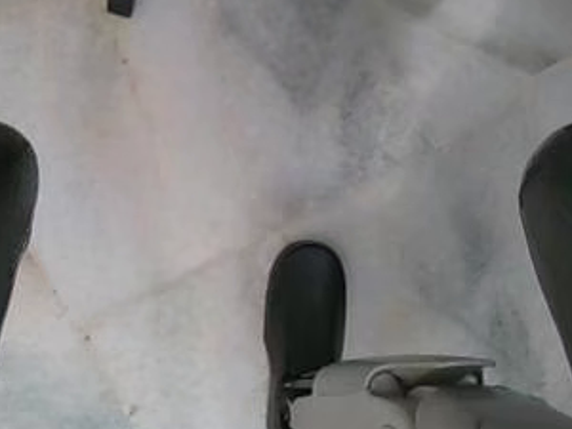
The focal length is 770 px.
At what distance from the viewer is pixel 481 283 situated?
698 millimetres

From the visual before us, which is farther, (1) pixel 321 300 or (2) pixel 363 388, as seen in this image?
(1) pixel 321 300

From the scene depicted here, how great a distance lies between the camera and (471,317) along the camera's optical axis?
2.303ft

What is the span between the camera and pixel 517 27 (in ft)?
2.191

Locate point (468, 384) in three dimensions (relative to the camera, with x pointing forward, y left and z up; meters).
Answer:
(0.358, -0.081, -0.075)

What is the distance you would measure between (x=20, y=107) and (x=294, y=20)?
0.246 meters

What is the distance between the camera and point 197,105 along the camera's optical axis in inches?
25.41

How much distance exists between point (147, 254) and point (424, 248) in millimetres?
241

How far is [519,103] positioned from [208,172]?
0.911ft

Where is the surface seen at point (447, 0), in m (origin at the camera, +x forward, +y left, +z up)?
(0.657, -0.138, 0.184)

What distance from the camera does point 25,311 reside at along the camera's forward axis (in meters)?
0.652

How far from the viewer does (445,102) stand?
670mm

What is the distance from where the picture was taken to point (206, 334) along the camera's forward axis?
67.4 cm

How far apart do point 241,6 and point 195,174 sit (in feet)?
0.488

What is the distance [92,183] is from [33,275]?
94mm

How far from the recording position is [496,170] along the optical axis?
685 mm

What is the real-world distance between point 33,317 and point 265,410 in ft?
0.717

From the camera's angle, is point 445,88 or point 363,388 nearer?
point 363,388

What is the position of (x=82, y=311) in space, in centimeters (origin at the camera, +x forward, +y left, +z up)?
(65.8, 17.6, -8.4)

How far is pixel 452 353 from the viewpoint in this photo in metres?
0.704
